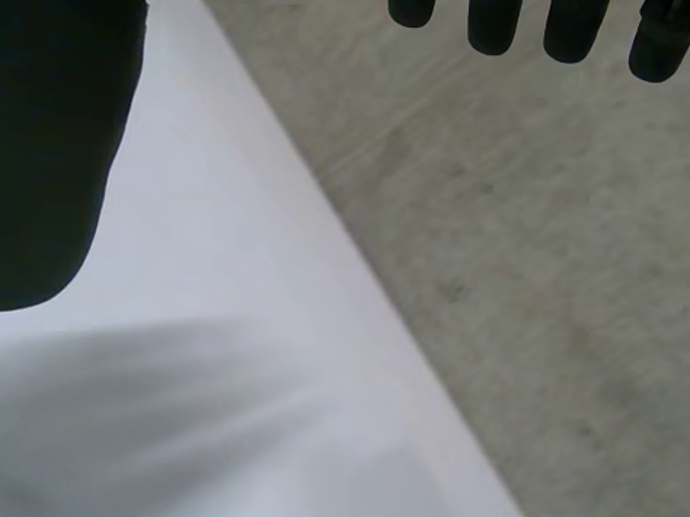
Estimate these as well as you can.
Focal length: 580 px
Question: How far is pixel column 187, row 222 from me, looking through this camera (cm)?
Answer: It's 39.6 cm away.

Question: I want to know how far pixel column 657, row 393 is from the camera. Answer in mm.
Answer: Pixel column 657, row 393 sits about 565 mm away.

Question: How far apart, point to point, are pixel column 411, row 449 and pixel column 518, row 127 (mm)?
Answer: Somewhere around 369 mm.

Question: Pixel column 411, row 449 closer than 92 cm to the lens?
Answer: Yes.

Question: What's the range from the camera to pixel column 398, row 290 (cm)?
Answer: Roughly 67.8 cm.

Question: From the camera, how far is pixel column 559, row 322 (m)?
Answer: About 0.605 m from the camera.

